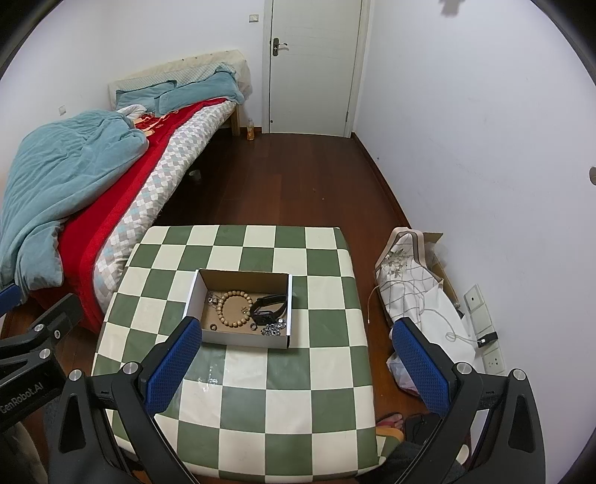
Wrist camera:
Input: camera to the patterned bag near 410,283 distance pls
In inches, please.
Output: about 31.3 in
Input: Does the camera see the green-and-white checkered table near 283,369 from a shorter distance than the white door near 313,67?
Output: yes
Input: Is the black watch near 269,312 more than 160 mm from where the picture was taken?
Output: yes
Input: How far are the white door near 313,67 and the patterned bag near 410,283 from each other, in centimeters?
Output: about 203.7 cm
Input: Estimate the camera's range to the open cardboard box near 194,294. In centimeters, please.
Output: about 38.7 cm
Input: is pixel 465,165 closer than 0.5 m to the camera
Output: no
